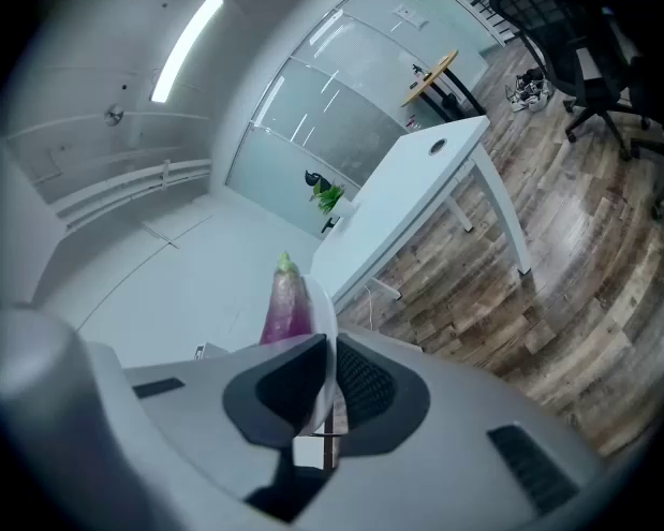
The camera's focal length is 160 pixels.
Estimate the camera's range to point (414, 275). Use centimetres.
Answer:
120.5 centimetres
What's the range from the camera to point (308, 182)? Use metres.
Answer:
1.801 metres
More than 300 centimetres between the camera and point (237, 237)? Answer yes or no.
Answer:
No
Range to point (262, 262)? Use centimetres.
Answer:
200.7 centimetres
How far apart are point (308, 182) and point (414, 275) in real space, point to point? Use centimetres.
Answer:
154.1 centimetres
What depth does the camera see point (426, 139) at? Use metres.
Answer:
0.419 metres
